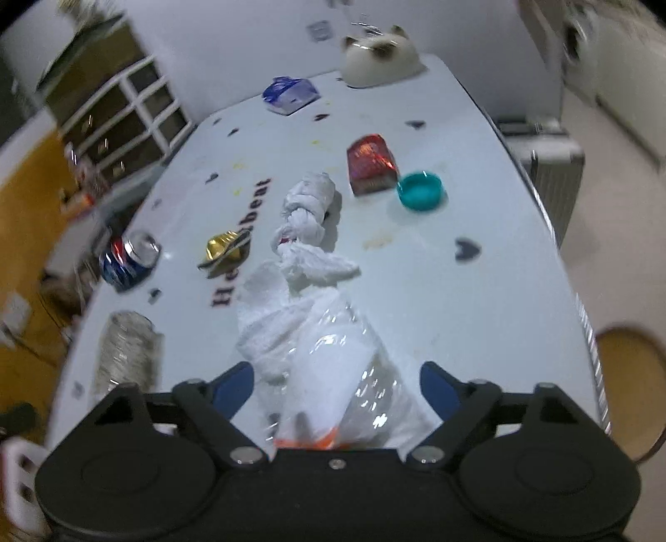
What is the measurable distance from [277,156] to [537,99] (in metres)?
0.78

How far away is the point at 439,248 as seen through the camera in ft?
0.92

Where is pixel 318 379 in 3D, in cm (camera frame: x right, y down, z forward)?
(-1.4, 6.0, 20.2)

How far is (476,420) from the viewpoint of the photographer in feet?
0.22

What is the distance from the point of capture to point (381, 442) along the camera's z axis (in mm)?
203

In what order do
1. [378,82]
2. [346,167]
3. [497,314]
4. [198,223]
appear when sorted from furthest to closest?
[378,82]
[198,223]
[346,167]
[497,314]

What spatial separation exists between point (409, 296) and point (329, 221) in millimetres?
138

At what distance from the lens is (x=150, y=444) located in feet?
0.17

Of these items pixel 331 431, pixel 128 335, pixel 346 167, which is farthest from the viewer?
pixel 346 167

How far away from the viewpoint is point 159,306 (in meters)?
0.36

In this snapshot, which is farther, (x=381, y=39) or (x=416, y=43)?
(x=416, y=43)

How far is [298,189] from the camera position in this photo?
32.8 cm

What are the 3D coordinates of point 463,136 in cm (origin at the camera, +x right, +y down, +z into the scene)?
(17.3, -21.4, 36.9)

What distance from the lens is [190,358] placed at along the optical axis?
298 millimetres

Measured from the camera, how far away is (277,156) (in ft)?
1.56

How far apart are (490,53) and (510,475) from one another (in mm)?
921

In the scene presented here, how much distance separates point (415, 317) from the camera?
25.0 cm

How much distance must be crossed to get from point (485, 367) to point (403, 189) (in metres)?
0.21

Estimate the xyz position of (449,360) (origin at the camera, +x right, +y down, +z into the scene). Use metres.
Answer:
(0.083, 0.054, 0.221)

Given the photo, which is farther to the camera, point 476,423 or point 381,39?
point 381,39

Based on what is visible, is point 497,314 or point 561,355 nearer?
point 561,355

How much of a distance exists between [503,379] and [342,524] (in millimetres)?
202

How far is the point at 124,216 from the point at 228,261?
658mm
